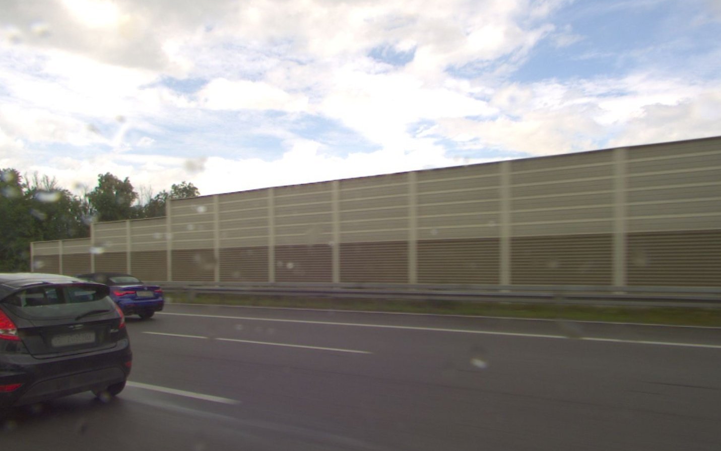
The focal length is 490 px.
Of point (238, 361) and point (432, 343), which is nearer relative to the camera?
point (238, 361)

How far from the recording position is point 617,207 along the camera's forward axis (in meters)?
19.3

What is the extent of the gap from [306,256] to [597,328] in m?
15.2

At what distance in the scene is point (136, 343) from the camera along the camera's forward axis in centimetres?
378

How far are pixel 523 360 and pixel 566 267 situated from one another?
1264 cm

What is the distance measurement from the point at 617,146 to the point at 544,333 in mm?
10353

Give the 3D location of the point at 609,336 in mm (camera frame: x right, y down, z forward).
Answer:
(5340, 2325, 11069)

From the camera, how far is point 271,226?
86.4 feet

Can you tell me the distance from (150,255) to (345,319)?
2081cm

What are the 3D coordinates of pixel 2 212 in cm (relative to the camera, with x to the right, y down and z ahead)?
(-5073, -191, 6610)

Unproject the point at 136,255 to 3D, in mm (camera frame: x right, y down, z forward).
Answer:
(-14745, 1888, 31342)

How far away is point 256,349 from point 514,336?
562 cm

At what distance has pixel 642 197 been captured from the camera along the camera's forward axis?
62.2ft

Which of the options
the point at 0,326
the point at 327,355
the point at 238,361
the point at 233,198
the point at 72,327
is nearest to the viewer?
the point at 72,327

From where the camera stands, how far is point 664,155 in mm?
18763

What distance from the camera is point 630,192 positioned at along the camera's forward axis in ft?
62.8

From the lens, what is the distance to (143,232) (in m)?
31.4

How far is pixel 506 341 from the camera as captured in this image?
1004 cm

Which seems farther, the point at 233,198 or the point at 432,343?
the point at 233,198

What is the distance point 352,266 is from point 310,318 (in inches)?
367

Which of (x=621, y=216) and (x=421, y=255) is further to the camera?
(x=421, y=255)

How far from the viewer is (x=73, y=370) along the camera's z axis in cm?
354

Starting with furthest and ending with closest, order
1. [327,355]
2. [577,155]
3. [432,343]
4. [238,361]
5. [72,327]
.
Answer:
[577,155]
[432,343]
[327,355]
[238,361]
[72,327]
